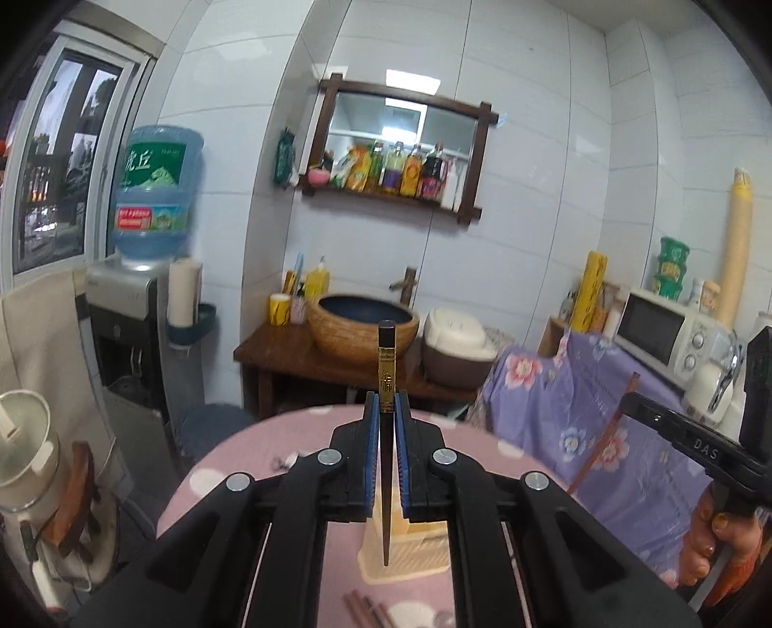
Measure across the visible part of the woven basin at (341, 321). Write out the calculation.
Physical size ≈ 35.2 cm
Opposite edges: (307, 320), (414, 339)
Size in the image = √((414 - 307)² + (339 - 320)²) = 109 px
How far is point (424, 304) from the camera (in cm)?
129.3
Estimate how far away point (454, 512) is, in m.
0.061
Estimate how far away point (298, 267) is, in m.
1.176
